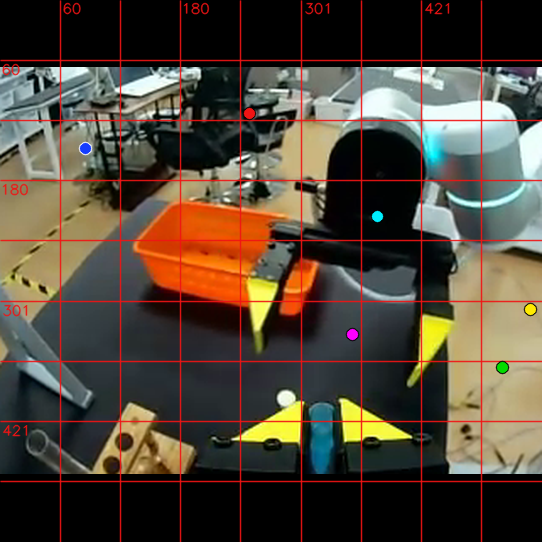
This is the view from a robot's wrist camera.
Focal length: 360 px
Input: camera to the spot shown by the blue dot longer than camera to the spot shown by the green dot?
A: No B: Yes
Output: B
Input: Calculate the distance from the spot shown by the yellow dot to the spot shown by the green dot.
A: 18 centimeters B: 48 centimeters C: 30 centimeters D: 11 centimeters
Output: B
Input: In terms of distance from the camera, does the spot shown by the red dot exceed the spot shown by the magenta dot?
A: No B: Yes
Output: B
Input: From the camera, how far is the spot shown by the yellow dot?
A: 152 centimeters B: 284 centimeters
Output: A
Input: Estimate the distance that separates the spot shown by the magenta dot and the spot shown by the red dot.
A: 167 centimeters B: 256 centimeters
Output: A
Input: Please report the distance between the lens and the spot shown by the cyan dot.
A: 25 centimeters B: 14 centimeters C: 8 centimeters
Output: A
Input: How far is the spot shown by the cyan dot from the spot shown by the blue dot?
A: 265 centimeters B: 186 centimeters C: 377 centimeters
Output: C
